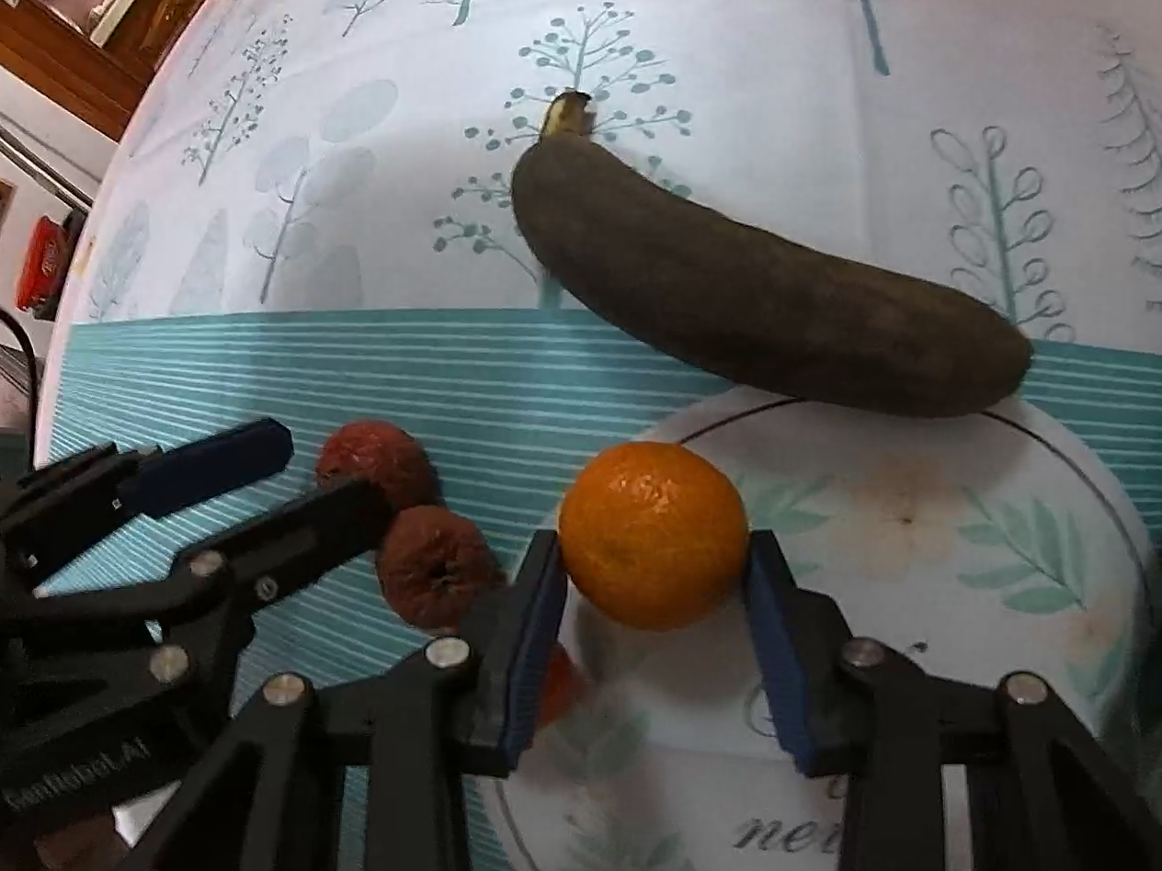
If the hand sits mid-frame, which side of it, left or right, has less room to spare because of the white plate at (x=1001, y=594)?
right
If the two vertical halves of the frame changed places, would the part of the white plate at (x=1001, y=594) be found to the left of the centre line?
yes
